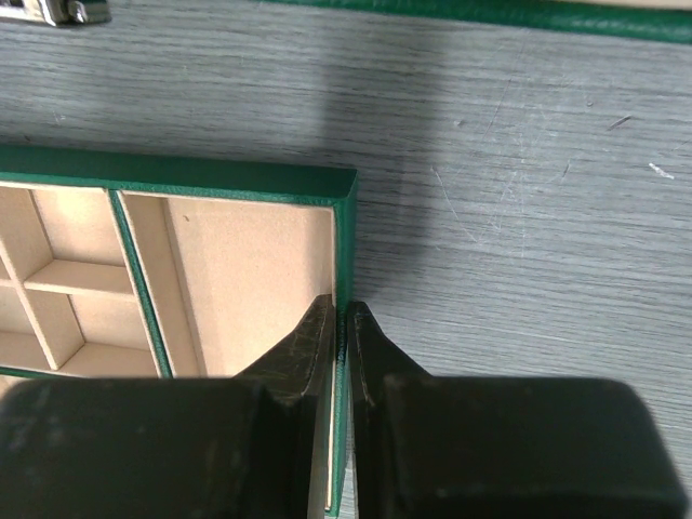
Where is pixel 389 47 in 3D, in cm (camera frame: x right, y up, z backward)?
(1.1, 5.6, -11.2)

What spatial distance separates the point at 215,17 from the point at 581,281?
0.14 m

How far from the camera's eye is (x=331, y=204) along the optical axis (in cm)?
11.4

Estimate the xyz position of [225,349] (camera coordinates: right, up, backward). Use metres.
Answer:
(-0.048, -0.036, -0.167)

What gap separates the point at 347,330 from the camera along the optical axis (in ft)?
0.43

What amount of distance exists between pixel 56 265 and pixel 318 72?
11.9 cm

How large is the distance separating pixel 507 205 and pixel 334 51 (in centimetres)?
6.7

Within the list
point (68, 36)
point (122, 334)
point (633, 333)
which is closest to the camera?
point (68, 36)

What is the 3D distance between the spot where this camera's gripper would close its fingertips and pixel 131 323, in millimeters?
86

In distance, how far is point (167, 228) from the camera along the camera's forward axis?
0.471ft

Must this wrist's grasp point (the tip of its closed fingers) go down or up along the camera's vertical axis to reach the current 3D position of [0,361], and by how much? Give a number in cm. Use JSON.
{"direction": "down", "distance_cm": 2.3}

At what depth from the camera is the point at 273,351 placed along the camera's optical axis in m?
0.10

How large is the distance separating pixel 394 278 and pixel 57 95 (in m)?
0.12

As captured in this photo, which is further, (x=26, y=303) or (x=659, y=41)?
(x=26, y=303)

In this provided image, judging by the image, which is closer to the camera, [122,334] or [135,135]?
[135,135]

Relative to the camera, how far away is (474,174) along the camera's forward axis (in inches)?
4.94

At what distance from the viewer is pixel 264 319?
15.8cm

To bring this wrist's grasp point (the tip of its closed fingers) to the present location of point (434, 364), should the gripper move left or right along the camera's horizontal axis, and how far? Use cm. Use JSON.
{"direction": "right", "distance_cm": 3.7}

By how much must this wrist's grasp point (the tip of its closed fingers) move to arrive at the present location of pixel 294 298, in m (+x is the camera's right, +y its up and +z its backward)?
(-0.016, 0.004, -0.002)

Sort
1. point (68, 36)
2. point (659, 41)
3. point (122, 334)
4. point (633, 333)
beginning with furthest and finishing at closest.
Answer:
point (122, 334) > point (633, 333) > point (68, 36) > point (659, 41)

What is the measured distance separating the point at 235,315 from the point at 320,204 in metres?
0.07

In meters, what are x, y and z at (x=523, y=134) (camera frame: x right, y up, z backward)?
(0.049, 0.035, -0.118)

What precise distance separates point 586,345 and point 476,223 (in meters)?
0.06

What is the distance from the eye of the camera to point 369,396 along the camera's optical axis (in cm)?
6.6

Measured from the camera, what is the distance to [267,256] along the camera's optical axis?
14.4 centimetres

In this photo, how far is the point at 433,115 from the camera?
11.9cm

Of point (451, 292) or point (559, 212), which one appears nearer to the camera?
point (559, 212)
